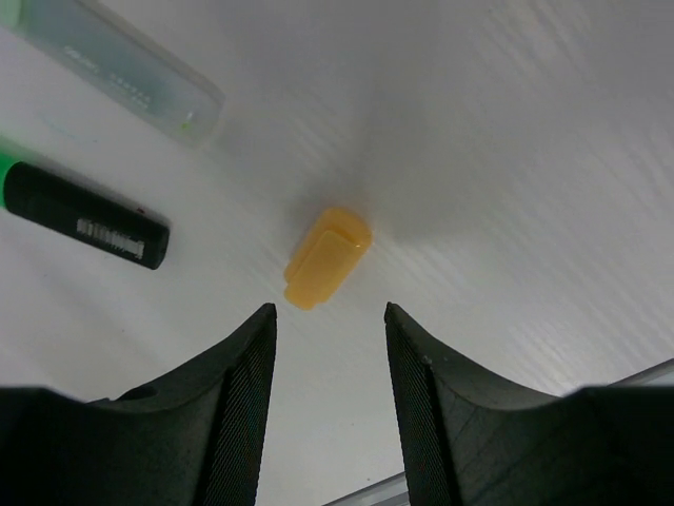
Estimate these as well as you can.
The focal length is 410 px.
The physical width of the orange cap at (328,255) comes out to 2.4 centimeters.
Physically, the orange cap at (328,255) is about 4.7 centimeters in length.
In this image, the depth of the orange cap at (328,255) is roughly 16.8 centimeters.
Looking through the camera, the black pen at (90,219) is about 18.5 centimeters away.
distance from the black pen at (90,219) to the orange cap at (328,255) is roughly 11.0 centimeters
